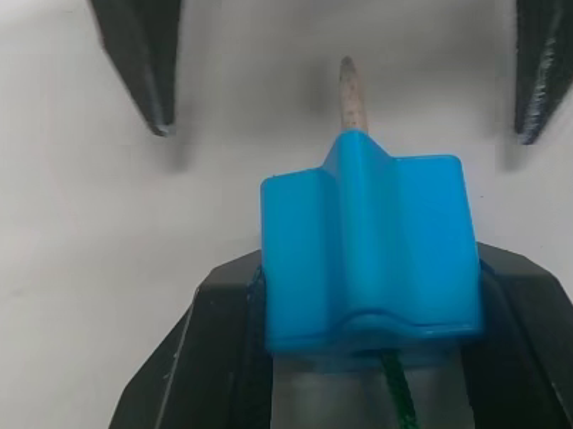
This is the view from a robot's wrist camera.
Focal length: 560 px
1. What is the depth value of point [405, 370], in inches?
3.7 inches
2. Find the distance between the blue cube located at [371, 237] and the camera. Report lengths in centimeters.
7.4 centimeters
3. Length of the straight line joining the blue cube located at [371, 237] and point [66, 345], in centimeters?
6.7 centimeters
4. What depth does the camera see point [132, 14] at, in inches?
3.6 inches
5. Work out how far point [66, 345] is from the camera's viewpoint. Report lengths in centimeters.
10.8 centimeters
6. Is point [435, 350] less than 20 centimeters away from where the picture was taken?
Yes
